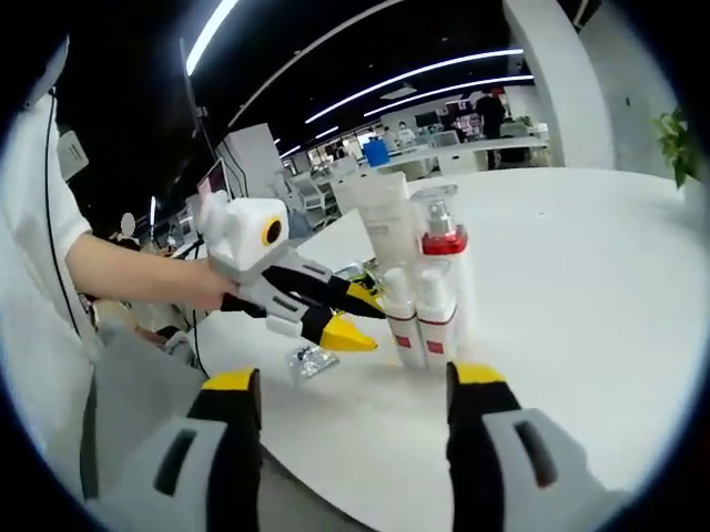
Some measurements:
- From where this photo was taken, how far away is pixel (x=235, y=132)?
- About 3.707 m.
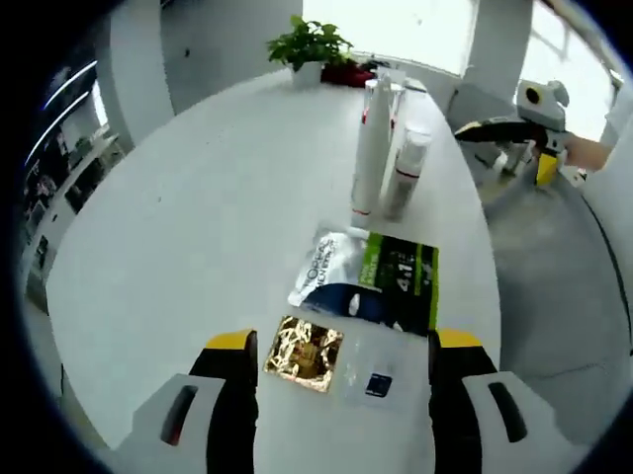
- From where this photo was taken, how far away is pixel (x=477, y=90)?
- About 1.040 m.
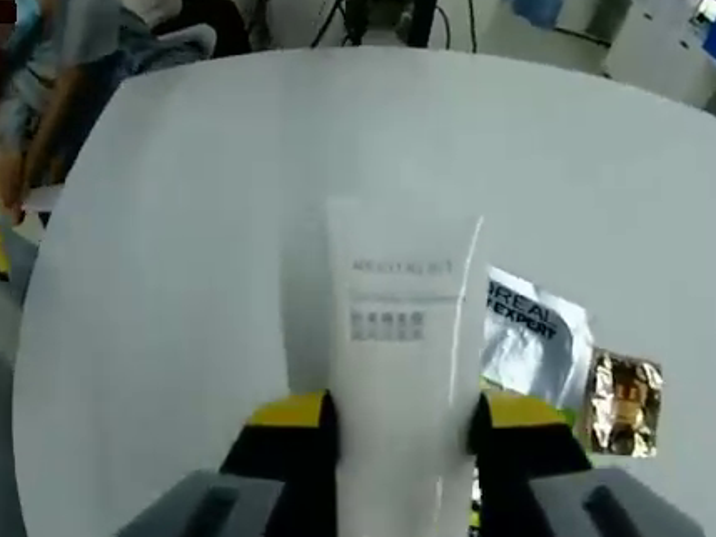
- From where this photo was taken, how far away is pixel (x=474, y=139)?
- About 0.248 m.
